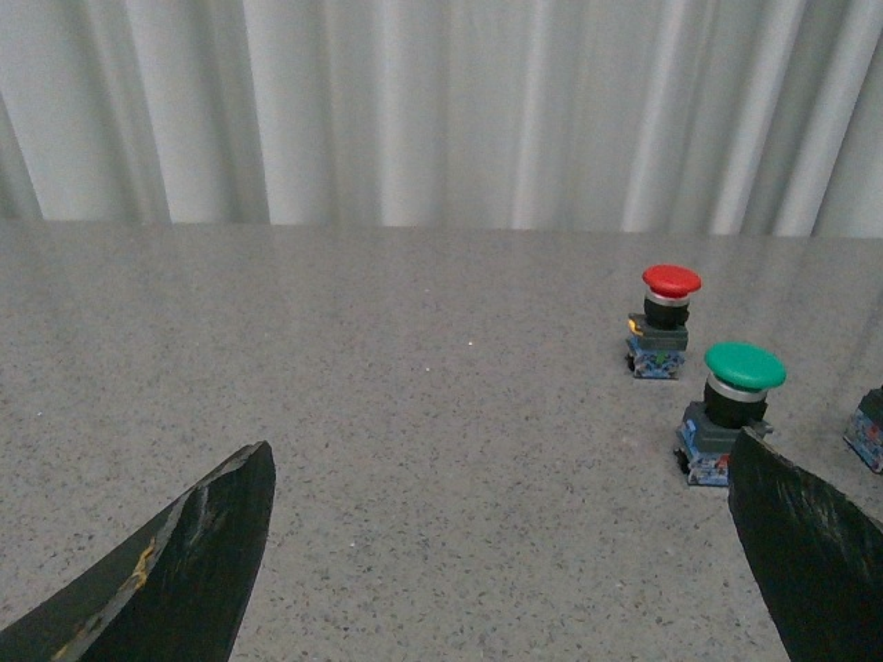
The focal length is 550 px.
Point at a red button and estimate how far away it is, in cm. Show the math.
Position in the image: (672, 284)
Opposite edges: (644, 278), (701, 285)
Size in pixels = √((701 − 644)² + (285 − 278)²) = 57 px
Real size ≈ 3.6 cm
Depth = focal length × real size ÷ size in pixels = 550 × 3.6 ÷ 57 = 34.7 cm
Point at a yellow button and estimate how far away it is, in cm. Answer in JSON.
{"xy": [869, 428], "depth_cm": 32.6}
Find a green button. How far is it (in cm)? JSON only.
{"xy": [745, 366], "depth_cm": 28.1}
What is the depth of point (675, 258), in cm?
61.6
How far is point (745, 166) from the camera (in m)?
0.647
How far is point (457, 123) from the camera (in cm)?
65.1
